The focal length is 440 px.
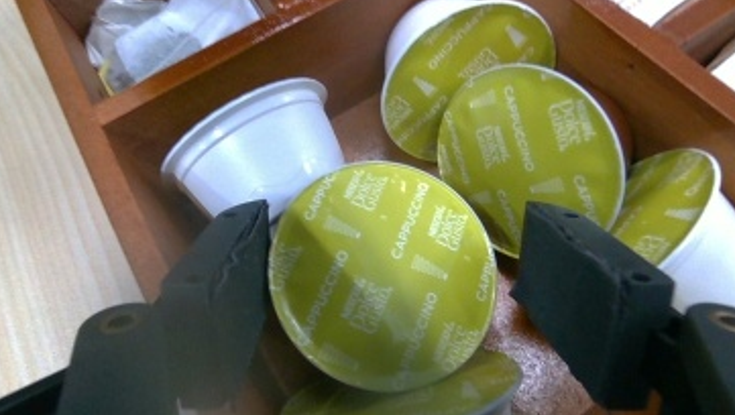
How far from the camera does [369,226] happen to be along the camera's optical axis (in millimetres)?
102

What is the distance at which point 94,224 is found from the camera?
0.15 m

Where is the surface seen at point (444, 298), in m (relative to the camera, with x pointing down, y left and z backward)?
(0.020, -0.017, -0.099)

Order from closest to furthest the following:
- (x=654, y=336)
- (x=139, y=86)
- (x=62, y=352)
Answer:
1. (x=654, y=336)
2. (x=139, y=86)
3. (x=62, y=352)

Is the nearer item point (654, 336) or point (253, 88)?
point (654, 336)

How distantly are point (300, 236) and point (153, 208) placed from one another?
0.141 ft

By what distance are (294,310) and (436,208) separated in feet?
0.14

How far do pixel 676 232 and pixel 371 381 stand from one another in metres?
0.07

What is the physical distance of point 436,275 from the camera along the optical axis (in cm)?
10.0

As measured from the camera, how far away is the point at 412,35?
119 millimetres

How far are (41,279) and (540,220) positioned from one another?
0.16 meters

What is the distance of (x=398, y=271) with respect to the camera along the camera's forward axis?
0.326 ft

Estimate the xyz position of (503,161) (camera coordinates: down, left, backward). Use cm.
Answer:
(-1.2, -3.5, -11.6)

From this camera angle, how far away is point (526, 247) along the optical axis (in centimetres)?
9.2

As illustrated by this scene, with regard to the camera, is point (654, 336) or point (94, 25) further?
point (94, 25)

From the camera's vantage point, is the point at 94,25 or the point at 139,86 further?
the point at 94,25

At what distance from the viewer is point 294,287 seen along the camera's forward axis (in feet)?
0.29

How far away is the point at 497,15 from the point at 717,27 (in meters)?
0.06

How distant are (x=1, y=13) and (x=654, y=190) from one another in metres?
0.27

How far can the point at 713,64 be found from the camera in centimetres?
12.0

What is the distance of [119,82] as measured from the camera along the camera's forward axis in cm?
13.4

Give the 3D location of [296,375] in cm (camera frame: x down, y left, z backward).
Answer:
(4.7, 2.0, -12.2)

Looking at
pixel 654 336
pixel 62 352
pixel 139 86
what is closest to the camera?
pixel 654 336
